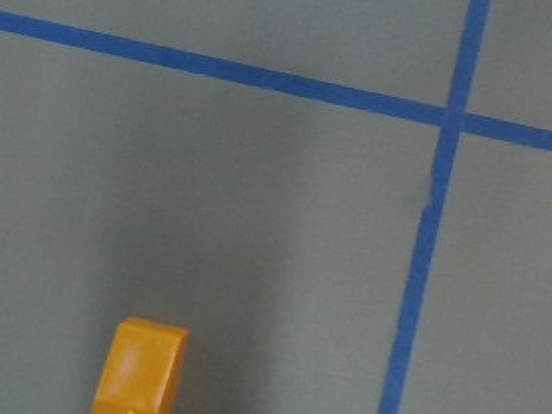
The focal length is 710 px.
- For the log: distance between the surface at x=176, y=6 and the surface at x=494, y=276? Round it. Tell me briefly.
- Around 21 cm.
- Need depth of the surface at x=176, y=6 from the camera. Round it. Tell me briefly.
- Roughly 36 cm from the viewpoint.
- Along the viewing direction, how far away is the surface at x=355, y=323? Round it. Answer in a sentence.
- It's roughly 36 cm from the lens.
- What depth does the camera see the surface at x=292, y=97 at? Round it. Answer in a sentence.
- I'd say 36 cm.
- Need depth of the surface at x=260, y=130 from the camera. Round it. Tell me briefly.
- Looks like 36 cm.
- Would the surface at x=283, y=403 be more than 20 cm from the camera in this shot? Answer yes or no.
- Yes
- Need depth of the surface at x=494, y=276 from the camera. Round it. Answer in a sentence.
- The surface at x=494, y=276 sits about 35 cm away.
